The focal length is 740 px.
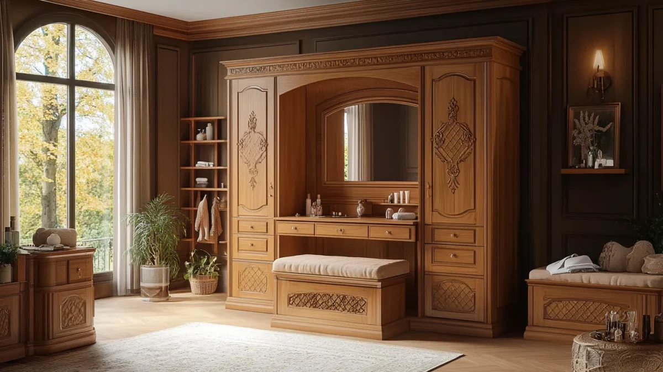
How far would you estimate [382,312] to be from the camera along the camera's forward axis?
5.78 m

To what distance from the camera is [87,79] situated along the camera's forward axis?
7.43 metres

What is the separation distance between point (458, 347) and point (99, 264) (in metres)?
3.93

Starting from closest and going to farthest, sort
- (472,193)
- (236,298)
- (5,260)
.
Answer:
(5,260) < (472,193) < (236,298)

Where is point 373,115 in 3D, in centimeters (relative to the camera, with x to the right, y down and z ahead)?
(39, -66, 688)

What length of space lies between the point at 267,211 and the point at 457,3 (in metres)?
2.56

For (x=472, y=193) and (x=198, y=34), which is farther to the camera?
(x=198, y=34)

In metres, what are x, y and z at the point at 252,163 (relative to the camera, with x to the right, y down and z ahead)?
(-0.75, -0.21, 6.97)

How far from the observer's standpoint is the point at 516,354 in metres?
5.28

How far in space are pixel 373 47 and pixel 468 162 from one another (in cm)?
175

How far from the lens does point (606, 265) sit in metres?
5.71

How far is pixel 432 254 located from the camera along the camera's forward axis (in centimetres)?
610

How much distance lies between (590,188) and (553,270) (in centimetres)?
82

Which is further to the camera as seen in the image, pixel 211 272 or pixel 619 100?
pixel 211 272

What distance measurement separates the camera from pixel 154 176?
791 cm

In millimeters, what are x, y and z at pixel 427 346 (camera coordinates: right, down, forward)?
(722, 1207, 5547)

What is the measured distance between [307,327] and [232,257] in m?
1.36

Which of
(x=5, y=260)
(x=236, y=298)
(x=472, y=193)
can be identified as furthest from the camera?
(x=236, y=298)

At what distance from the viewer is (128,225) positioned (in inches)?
298

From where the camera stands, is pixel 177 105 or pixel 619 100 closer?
pixel 619 100

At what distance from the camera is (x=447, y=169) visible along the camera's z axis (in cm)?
604

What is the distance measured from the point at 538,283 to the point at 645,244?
843 mm

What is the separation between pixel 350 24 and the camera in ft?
23.5
